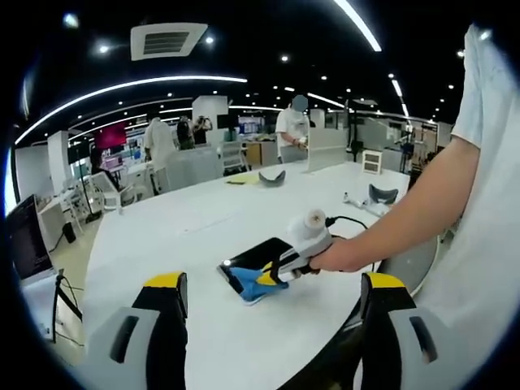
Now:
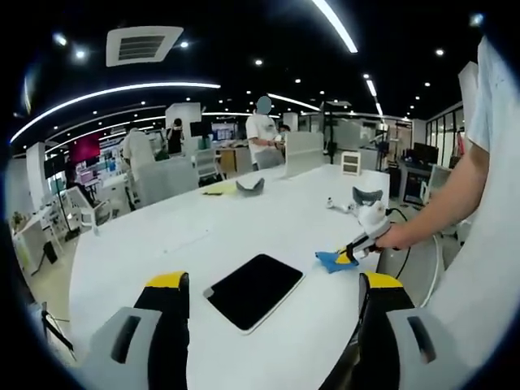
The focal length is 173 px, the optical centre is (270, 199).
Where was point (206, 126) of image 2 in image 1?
[233, 119]
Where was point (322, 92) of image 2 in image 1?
[348, 90]
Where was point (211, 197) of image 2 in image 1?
[234, 185]
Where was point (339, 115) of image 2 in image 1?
[366, 114]
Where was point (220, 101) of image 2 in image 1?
[247, 95]
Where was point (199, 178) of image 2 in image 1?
[224, 169]
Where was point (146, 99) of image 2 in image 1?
[173, 91]
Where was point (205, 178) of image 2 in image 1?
[230, 169]
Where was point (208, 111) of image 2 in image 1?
[235, 104]
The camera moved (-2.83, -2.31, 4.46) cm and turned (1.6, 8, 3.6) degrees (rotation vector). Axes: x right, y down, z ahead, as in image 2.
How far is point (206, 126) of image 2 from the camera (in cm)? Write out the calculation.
Same point in image 1: (233, 119)
Lens distortion: too large to triangulate
Depth: about 389.9 cm
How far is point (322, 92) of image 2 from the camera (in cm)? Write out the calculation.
Same point in image 1: (348, 90)
Lens distortion: too large to triangulate
Depth: about 468.4 cm
